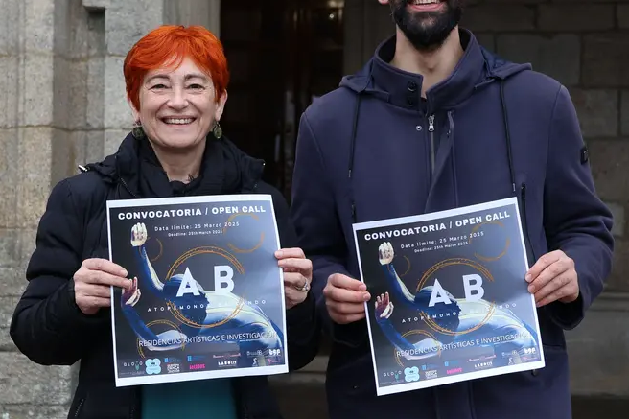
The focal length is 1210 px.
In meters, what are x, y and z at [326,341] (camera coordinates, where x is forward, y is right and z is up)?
(9.00, 0.09, -0.98)

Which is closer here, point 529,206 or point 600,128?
point 529,206

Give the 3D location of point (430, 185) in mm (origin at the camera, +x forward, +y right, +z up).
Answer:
(2585, 247, 51)

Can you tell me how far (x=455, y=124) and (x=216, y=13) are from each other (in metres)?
3.12

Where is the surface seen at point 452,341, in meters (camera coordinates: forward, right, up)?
(2.49, 0.28, -0.27)

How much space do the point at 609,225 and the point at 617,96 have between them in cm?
543

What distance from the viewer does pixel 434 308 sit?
8.22ft

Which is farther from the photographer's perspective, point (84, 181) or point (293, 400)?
point (293, 400)

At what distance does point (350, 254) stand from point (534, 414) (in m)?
0.52

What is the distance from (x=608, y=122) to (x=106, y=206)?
5.98m

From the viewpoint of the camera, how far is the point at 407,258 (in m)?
2.49

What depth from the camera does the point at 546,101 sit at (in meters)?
2.64

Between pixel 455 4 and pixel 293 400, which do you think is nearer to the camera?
pixel 455 4

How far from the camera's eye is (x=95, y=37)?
4945mm

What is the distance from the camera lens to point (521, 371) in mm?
2563

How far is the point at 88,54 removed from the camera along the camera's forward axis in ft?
16.2

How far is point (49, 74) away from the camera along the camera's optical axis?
4.79m

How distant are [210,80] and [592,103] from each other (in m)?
5.75

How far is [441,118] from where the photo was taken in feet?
8.59

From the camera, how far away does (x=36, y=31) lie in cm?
482

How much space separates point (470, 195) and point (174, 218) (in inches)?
24.8
